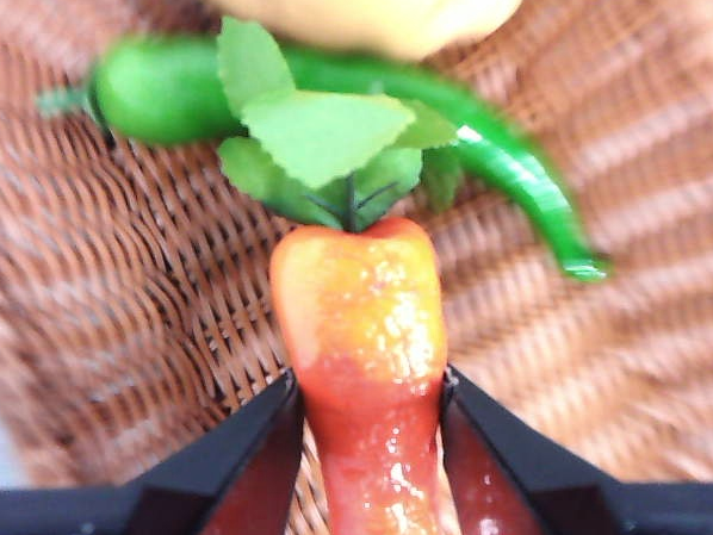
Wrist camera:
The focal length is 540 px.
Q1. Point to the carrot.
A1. (364, 354)

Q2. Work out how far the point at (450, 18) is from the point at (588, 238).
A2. 8.5 cm

